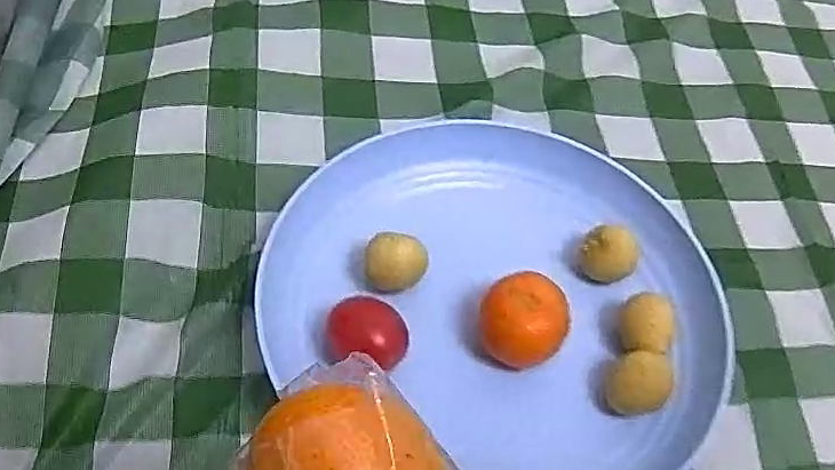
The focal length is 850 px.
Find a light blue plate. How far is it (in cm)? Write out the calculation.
Position in the image: (496, 198)
Endpoints: (302, 184), (704, 439)
Span in pixels = sqrt((704 - 302)**2 + (439 - 184)**2) = 476 px
Actual span ~ 19.3 cm
Distance = focal length * actual span / span in pixels = 850 * 19.3 / 476 = 34.5 cm
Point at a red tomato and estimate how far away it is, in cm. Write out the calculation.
Position in the image: (370, 326)
Endpoints: (325, 323), (409, 339)
Span in pixels = sqrt((409 - 325)**2 + (339 - 323)**2) = 86 px
Actual span ~ 3.2 cm
Distance = focal length * actual span / span in pixels = 850 * 3.2 / 86 = 31.6 cm
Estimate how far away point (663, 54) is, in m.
0.45
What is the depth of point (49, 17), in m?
0.41
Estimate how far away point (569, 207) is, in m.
0.38
